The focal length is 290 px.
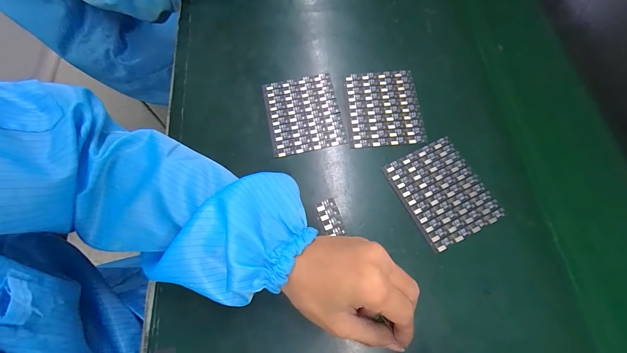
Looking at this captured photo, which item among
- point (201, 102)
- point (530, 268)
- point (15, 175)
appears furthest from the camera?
point (201, 102)

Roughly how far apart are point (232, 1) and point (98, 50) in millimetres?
331

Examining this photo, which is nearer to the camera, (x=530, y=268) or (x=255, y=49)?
(x=530, y=268)

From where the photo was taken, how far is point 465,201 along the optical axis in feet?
0.951

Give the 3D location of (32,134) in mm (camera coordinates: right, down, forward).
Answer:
(-206, -31, 209)

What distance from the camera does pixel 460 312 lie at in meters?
0.259

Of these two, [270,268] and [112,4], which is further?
[112,4]

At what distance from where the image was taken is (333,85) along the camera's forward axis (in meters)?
0.350

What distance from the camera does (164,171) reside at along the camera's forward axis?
0.791 ft

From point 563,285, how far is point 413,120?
211 millimetres

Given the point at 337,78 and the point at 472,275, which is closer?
the point at 472,275

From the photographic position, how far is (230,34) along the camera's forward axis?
0.390 m

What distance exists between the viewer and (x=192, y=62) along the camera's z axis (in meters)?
0.378

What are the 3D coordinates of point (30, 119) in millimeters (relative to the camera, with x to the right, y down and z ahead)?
(-213, -43, 215)

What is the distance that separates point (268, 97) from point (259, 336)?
25.4 cm

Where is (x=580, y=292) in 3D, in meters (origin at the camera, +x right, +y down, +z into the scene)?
(0.246, 0.107, 0.262)

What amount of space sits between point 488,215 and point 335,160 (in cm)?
16.2

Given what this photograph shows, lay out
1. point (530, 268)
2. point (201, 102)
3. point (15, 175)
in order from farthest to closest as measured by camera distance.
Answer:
point (201, 102), point (530, 268), point (15, 175)

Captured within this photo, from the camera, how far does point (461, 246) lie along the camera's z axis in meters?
0.274

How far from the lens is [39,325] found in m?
0.199

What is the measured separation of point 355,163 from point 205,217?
16.3 centimetres

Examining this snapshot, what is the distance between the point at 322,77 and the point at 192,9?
232 mm

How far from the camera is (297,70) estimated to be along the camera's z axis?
0.350 metres
